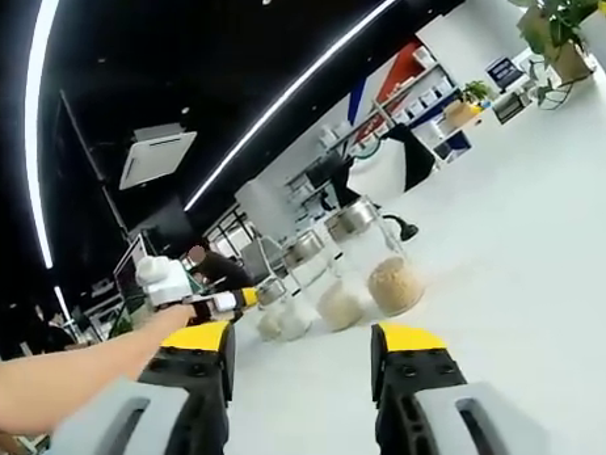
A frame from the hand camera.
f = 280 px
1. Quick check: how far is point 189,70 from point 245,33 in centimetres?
That's roughly 78 centimetres.
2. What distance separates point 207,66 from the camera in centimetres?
Looks like 271 centimetres.
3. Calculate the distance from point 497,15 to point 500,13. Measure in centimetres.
Just about 13 centimetres.
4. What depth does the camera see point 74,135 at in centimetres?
Its depth is about 53 centimetres.
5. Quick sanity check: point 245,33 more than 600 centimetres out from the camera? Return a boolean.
false
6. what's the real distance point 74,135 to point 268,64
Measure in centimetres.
It comes to 337 centimetres.
